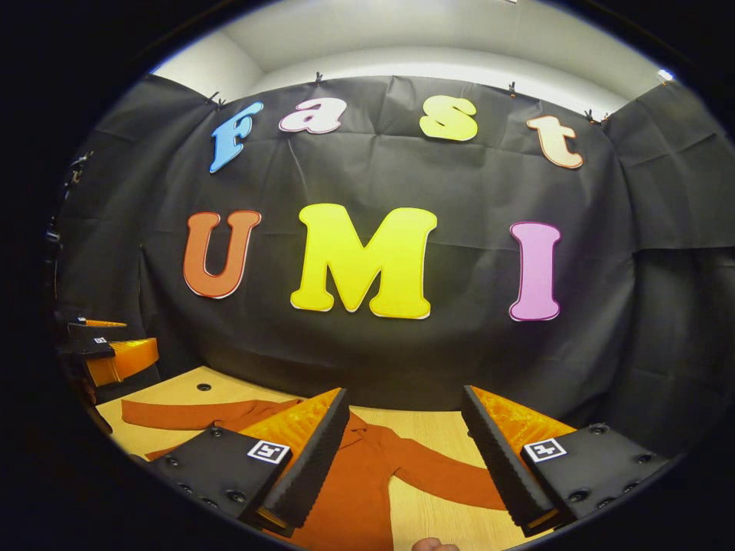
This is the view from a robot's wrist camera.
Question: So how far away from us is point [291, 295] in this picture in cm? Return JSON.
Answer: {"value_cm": 62.7}

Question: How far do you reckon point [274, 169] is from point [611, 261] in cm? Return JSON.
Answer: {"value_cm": 106.7}

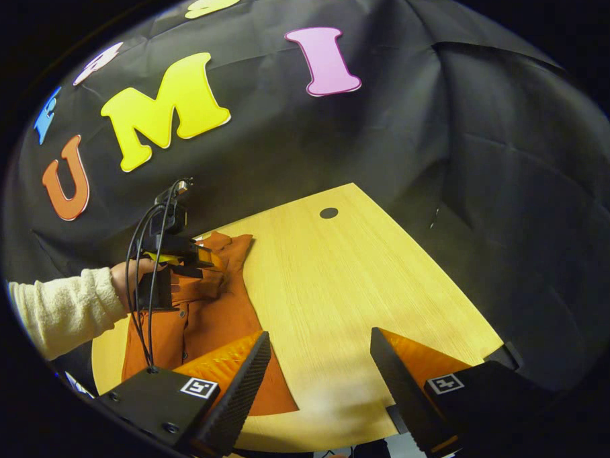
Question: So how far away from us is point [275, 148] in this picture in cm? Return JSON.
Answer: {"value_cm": 57.7}

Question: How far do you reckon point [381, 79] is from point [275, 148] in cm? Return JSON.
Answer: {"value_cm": 39.8}

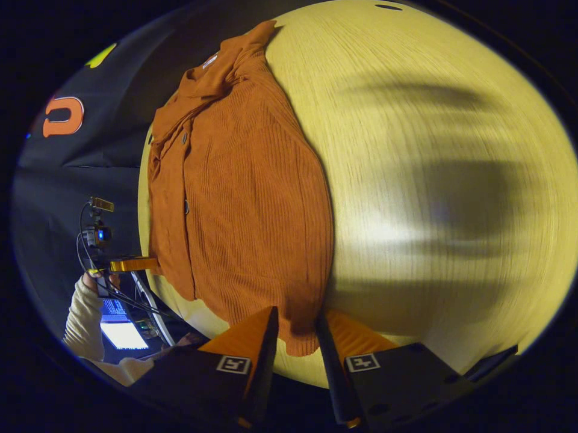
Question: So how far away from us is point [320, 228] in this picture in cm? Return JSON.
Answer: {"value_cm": 12.9}

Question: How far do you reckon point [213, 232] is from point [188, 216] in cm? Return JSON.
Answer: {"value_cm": 7.3}

